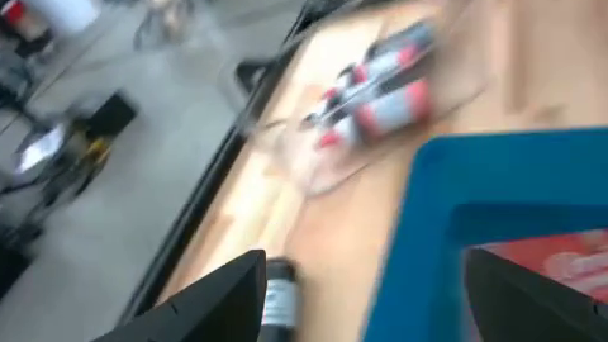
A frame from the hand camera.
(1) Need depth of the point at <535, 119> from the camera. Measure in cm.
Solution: About 35.1 cm from the camera.
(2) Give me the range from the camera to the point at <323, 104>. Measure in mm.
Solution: Around 467 mm.
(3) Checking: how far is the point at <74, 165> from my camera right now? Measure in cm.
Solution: 300.0 cm from the camera.
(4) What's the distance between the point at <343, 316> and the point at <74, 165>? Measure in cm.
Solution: Looks like 315.9 cm.
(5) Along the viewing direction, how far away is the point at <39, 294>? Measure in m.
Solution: That's 2.203 m.
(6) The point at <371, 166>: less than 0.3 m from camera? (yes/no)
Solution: no
